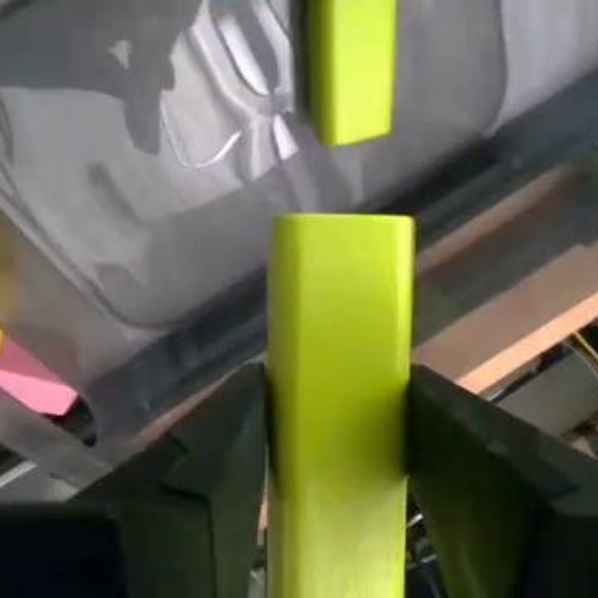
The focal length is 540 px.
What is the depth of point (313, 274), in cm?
9.1
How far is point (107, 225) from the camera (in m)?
0.186
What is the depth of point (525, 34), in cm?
20.1
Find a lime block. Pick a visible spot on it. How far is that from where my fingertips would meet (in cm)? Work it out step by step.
Where the fingertips would meet: pixel (330, 390), depth ≈ 10.9 cm
Lime block: pixel (339, 374), depth ≈ 9.2 cm
Ahead = object depth − fingertip depth = 9.2 − 10.9 = -1.7 cm
Right of the fingertips ≈ 0.0 cm
Down from the fingertips ≈ -0.6 cm
Distance = √(ahead² + right² + down²) = √((-1.7)² + 0.0² + (-0.6)²) = 1.8 cm
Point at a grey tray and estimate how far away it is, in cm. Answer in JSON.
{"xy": [228, 264], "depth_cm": 21.4}
